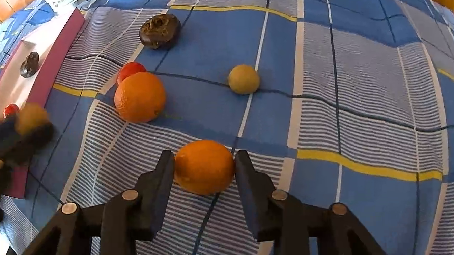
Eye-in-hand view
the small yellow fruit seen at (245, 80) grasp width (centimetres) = 2.5
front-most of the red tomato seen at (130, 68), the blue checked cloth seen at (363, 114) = blue checked cloth
